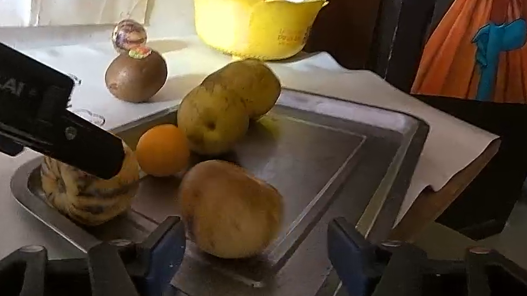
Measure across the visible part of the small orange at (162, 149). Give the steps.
Physical size ≈ 3.2 cm
Opposite edges: (155, 126), (170, 175)
Size in the image = √((170 - 155)² + (175 - 126)²) = 51 px
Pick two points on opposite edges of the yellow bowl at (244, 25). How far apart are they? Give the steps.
Physical size ≈ 16.5 cm
Opposite edges: (195, 18), (310, 30)
Size in the image = √((310 - 195)² + (30 - 18)²) = 116 px
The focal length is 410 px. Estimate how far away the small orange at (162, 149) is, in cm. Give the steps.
Distance from the camera = focal length × physical size / size in the image = 410 × 3.2 / 51 = 25.7 cm
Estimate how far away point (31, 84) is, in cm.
9.6
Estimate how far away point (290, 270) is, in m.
0.186
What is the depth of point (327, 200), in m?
0.247
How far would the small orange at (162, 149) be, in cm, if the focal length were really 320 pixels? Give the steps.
Distance from the camera = focal length × physical size / size in the image = 320 × 3.2 / 51 = 20.1 cm
